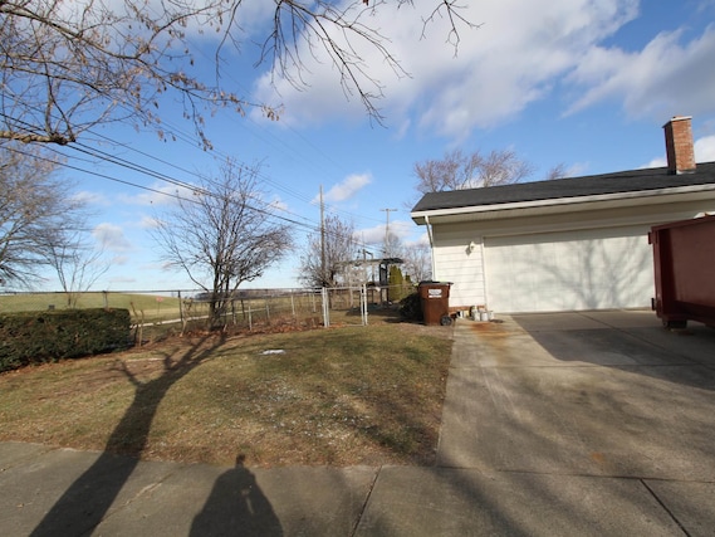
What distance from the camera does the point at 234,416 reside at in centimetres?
479

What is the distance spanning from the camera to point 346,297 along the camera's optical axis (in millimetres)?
26400

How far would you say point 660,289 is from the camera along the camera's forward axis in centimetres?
776

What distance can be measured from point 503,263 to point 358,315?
24.6 ft

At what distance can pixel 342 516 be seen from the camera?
272 centimetres

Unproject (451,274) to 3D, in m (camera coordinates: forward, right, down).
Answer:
(12.23, 2.79, 0.19)

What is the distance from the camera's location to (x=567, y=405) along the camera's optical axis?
436 cm

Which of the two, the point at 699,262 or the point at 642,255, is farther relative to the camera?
the point at 642,255

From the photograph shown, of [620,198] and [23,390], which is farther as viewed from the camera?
[620,198]

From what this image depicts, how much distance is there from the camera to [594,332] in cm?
802

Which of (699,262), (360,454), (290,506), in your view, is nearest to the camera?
(290,506)

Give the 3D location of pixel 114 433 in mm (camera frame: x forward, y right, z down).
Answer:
(4650, -2643, 1799)

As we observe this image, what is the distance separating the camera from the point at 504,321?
10.6 meters

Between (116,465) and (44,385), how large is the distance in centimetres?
504

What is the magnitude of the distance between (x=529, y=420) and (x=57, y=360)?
1095 centimetres

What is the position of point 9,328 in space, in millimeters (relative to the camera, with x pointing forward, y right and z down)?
(9295, -7518, 1308)

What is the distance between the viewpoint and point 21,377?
8.52 m

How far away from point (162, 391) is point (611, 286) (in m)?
11.3

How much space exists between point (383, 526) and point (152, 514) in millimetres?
1644

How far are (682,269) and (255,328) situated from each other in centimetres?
1191

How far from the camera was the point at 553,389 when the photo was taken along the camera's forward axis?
4889mm

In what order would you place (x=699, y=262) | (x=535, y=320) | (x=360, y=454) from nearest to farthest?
1. (x=360, y=454)
2. (x=699, y=262)
3. (x=535, y=320)

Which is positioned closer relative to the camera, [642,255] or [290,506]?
[290,506]
